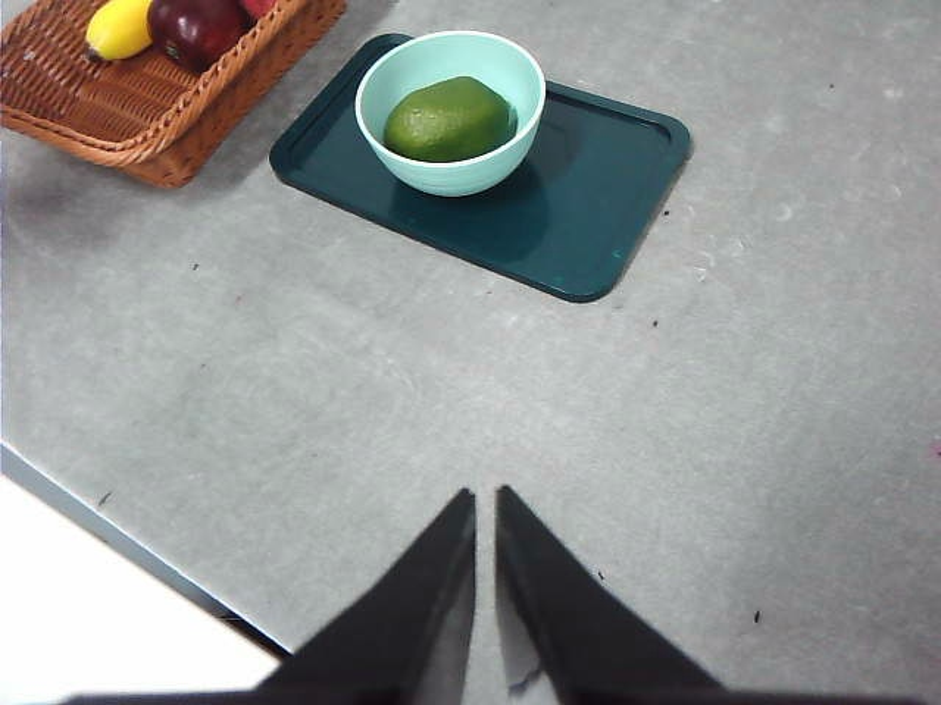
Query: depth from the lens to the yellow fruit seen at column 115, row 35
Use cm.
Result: 49.4
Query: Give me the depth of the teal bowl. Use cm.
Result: 44.9
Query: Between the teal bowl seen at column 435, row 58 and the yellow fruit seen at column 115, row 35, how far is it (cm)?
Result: 24.8
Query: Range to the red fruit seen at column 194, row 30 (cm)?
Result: 47.2
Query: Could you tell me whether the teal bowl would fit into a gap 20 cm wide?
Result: Yep
